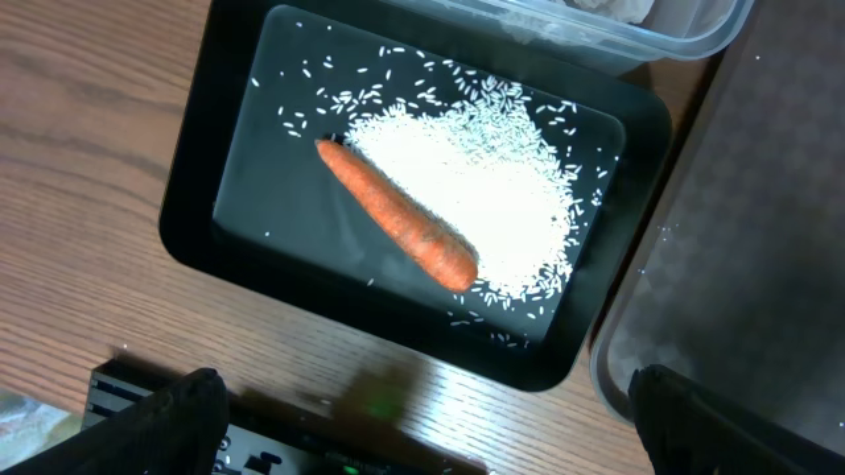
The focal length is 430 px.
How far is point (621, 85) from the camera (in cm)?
24.3
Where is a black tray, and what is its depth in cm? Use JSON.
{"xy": [215, 236], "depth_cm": 30.5}
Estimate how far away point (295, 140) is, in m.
0.29
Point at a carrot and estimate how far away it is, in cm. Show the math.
Pixel: (439, 252)
Endpoints: (325, 140), (469, 284)
Size in pixels = sqrt((469 - 325)^2 + (284 - 140)^2) = 204 px
Real size: about 13.3 cm
Depth = focal length * real size / size in pixels = 430 * 13.3 / 204 = 28.0 cm
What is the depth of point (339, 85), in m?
0.28
